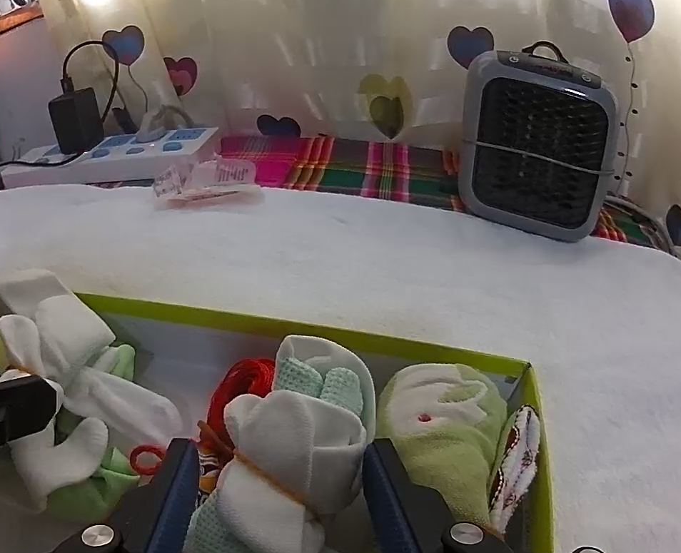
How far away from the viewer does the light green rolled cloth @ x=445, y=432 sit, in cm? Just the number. 11.9
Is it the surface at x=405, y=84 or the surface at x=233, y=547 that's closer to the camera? surface at x=233, y=547
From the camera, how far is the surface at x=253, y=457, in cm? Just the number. 11.1
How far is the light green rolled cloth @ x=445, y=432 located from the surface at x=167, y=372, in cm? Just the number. 12.2
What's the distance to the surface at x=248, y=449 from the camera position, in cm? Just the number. 11.3
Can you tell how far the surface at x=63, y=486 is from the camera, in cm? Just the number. 10.5
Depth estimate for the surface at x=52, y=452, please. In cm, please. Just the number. 11.4
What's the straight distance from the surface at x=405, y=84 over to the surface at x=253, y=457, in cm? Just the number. 39.0
